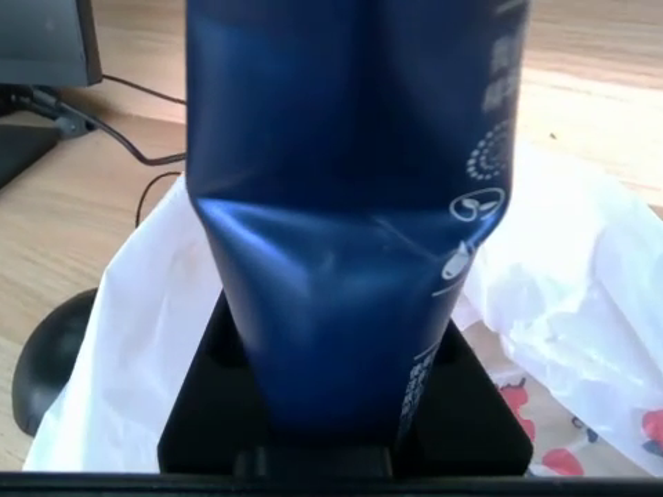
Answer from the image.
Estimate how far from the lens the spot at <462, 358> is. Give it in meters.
0.08 m
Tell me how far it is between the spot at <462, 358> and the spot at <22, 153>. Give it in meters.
0.42 m
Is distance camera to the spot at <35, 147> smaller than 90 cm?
yes
